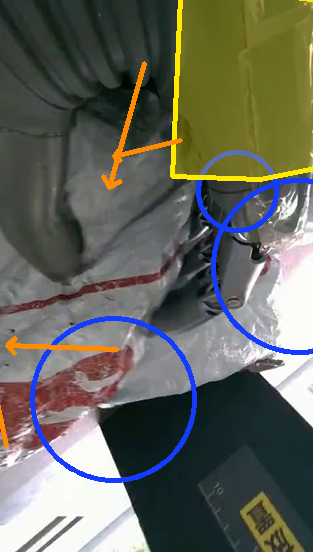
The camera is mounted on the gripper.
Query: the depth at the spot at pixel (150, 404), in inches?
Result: Roughly 11.0 inches
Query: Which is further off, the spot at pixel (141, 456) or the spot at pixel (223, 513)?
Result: The spot at pixel (141, 456)
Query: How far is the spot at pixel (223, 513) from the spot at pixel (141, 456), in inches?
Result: Roughly 3.2 inches
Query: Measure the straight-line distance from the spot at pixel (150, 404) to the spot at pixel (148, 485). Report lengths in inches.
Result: Roughly 2.6 inches
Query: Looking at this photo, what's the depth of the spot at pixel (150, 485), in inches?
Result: Roughly 9.4 inches
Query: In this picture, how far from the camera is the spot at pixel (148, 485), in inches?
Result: Roughly 9.4 inches
